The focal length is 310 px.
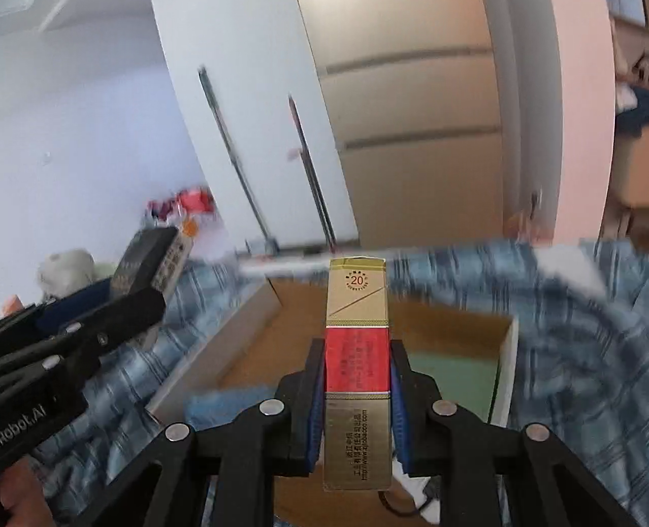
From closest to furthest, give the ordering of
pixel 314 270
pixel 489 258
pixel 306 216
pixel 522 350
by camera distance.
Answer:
pixel 522 350 < pixel 489 258 < pixel 314 270 < pixel 306 216

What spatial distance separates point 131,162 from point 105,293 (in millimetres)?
3107

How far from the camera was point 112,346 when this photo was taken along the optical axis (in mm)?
104

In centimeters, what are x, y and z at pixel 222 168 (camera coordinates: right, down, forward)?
(-58.1, -53.1, 164.2)

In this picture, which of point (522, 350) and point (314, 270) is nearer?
point (522, 350)

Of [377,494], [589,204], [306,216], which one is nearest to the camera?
[377,494]

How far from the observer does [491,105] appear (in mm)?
723

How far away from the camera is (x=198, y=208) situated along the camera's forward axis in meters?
2.772

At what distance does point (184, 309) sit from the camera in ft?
1.191

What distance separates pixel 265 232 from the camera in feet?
6.070

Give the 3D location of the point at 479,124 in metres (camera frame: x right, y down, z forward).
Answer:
(0.445, -0.413, 0.769)

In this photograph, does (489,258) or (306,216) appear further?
(306,216)

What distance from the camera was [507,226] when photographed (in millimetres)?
1231

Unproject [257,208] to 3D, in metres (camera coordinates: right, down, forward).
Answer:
(-0.387, -0.313, 1.757)

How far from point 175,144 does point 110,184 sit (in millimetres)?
882

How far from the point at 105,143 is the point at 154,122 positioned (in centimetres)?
60.2

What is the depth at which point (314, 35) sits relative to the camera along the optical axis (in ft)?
2.387

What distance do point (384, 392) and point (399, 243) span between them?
102.9 centimetres

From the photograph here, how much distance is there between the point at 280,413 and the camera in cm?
7.5

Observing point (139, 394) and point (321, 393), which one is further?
point (139, 394)

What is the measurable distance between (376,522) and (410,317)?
0.531ft

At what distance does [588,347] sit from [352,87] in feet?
2.852

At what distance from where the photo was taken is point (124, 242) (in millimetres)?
2526
